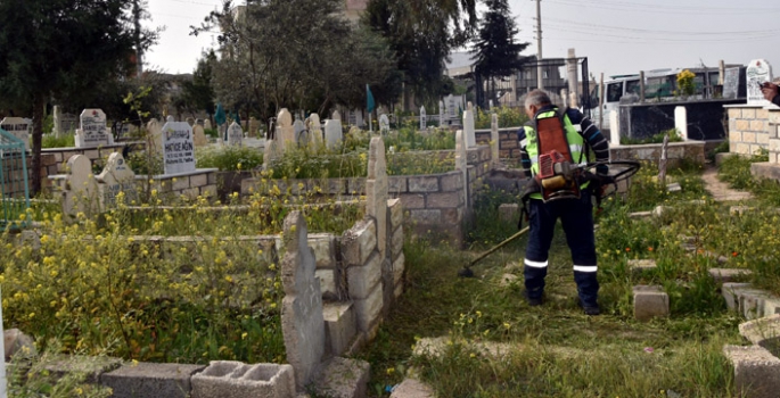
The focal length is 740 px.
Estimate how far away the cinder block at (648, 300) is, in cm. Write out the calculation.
Edge pixels: (632, 302), (669, 302)
Physical span: about 27.4 cm
Span in the image = 669 - 632 = 37 px
Depth = focal length * physical span / span in the image = 740 * 27.4 / 37 = 548.0 cm
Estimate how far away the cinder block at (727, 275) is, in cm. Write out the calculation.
Edge pixels: (708, 272), (752, 273)
Physical span: about 34.6 cm
Span in the image = sqrt((752 - 708)^2 + (273 - 272)^2) = 44 px
Depth = focal length * physical span / span in the image = 740 * 34.6 / 44 = 581.9 cm
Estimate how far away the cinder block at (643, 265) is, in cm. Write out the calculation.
Edge pixels: (627, 265), (656, 264)
Physical span: about 24.9 cm
Span in the image = sqrt((656 - 627)^2 + (265 - 264)^2) = 29 px
Depth = focal length * physical span / span in the image = 740 * 24.9 / 29 = 635.4 cm
